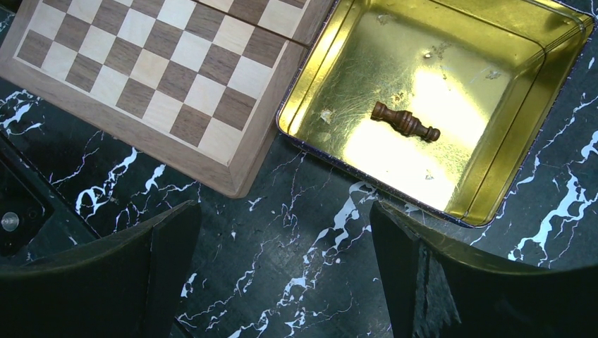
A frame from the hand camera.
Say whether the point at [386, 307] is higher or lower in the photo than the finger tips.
lower
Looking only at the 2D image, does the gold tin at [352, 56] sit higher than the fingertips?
yes
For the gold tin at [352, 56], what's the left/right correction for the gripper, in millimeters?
right 58
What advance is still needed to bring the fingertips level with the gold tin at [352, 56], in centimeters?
17.2
